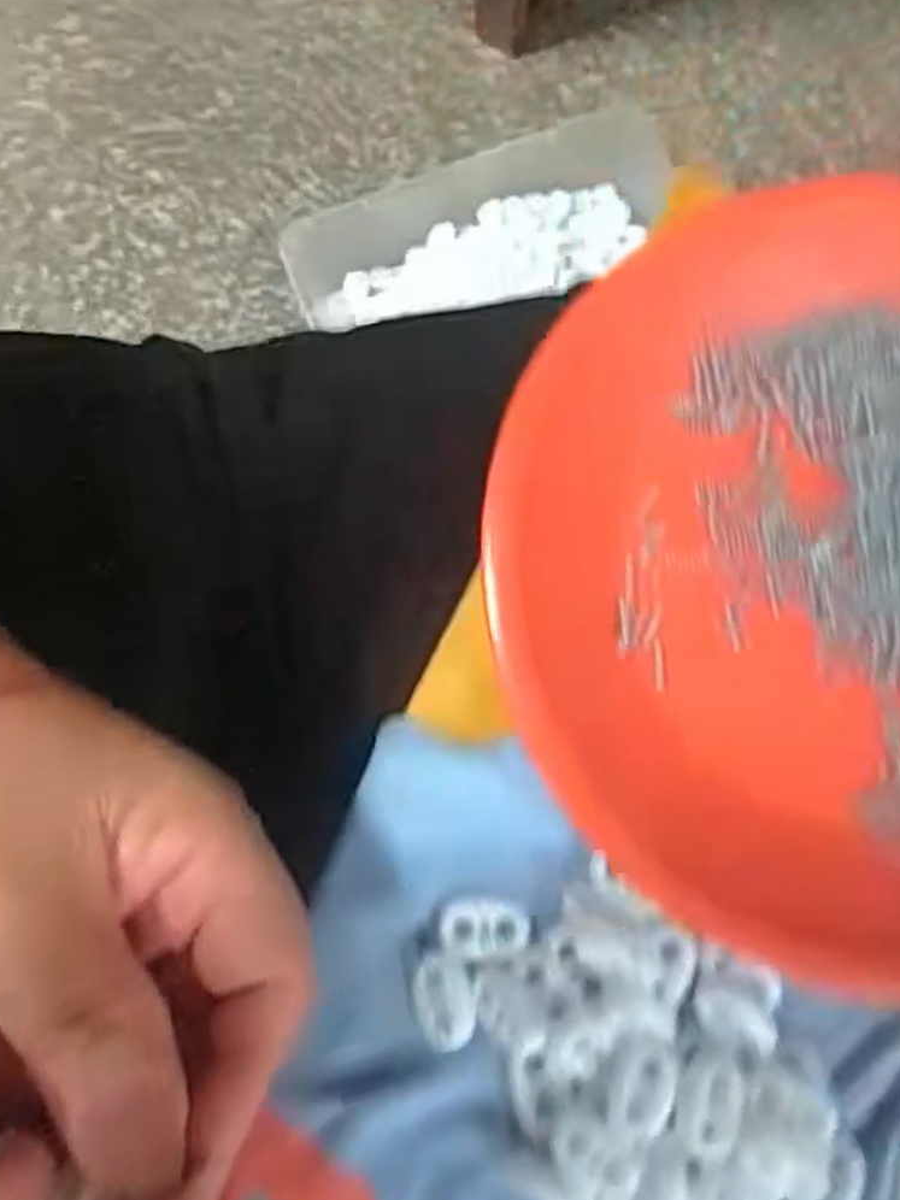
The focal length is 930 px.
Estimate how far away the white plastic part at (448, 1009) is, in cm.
22.6
